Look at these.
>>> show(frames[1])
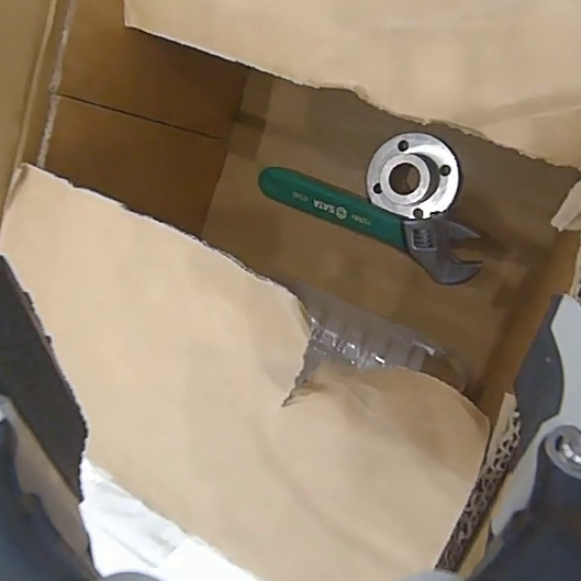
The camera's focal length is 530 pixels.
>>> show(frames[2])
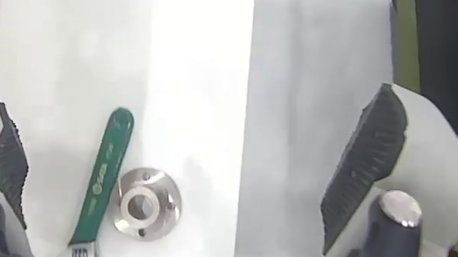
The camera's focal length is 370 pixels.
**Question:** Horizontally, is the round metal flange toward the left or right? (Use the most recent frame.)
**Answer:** left

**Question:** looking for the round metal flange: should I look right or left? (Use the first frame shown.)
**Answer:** right

